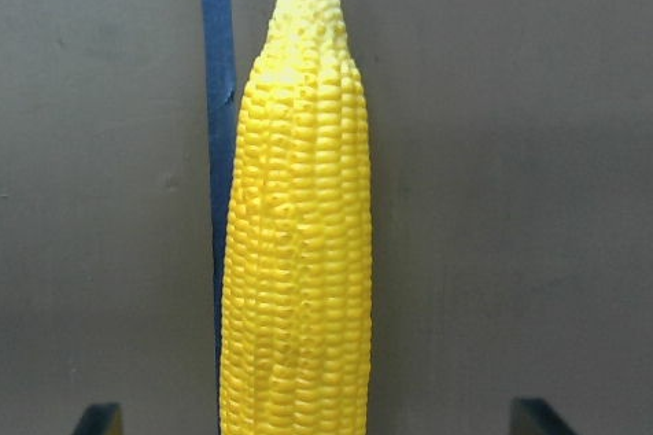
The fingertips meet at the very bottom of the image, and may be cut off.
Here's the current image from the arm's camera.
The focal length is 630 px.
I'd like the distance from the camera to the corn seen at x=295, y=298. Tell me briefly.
Estimated at 19.4 cm.
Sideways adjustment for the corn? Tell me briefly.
About 0.2 cm to the left.
